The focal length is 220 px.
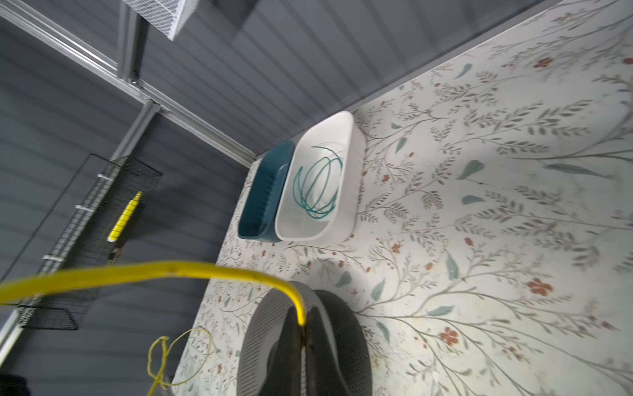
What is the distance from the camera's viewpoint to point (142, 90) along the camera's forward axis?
0.700 m

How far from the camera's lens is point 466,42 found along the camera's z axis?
38.4 centimetres

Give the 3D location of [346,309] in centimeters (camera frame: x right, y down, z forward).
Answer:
(5.9, 15.8, 32.2)

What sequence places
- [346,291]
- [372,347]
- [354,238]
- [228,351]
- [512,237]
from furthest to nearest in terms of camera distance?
[228,351]
[354,238]
[346,291]
[372,347]
[512,237]

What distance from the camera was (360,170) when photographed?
405 mm

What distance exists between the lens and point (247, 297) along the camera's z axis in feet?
1.739

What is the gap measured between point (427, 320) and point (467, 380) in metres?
0.053

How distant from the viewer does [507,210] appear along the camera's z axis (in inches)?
9.28

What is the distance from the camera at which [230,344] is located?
1.639ft

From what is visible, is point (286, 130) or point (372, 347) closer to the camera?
point (372, 347)

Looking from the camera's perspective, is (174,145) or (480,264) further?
(174,145)

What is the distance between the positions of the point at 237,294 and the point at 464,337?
493 mm

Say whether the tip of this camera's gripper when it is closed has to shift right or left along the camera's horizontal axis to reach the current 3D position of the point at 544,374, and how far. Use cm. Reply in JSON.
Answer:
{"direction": "right", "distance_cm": 19.2}

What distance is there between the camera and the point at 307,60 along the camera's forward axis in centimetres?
49.4

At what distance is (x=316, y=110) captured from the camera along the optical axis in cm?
62.2

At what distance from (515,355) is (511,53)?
0.341 meters

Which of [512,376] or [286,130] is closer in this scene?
[512,376]

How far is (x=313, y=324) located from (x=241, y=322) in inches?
19.98

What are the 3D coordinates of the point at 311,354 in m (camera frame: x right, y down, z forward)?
(0.002, 0.045, 0.066)

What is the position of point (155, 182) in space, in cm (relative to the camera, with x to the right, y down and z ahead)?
(-47.3, -3.0, 70.4)

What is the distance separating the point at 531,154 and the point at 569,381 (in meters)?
0.192

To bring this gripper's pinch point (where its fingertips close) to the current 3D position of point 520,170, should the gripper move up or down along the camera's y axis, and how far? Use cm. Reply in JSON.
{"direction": "up", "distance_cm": 7.4}

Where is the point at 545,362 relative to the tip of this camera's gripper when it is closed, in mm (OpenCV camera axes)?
(195, 77, 84)

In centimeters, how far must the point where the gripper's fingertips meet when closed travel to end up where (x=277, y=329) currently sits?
26.4

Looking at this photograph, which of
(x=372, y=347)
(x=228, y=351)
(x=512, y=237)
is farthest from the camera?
(x=228, y=351)

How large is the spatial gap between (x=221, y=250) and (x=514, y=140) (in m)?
0.764

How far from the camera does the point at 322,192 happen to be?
0.472m
